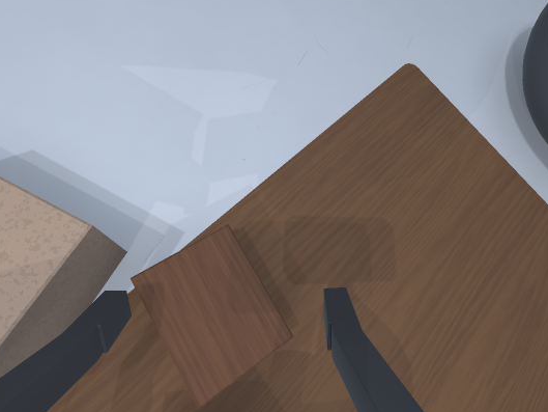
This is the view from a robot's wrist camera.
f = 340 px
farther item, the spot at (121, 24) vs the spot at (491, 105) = the spot at (491, 105)
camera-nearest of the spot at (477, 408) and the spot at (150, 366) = the spot at (150, 366)
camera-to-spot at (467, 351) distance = 8.5 inches
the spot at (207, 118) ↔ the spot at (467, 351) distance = 8.6 inches
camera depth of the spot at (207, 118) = 8.4 inches
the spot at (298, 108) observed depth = 9.1 inches
